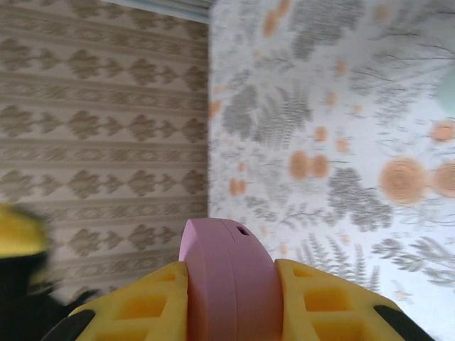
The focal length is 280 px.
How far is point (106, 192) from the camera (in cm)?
68.0
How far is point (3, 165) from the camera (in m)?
0.594
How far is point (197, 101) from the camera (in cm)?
76.4
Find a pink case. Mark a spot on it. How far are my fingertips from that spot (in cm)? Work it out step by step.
Where the fingertips would meet: at (233, 275), depth ≈ 9.3 cm
Pink case: at (227, 263), depth ≈ 7.9 cm
Ahead = object depth − fingertip depth = 7.9 − 9.3 = -1.4 cm
Right of the fingertips ≈ -0.2 cm
Down from the fingertips ≈ -0.9 cm
Distance = √(ahead² + right² + down²) = √((-1.4)² + (-0.2)² + (-0.9)²) = 1.7 cm
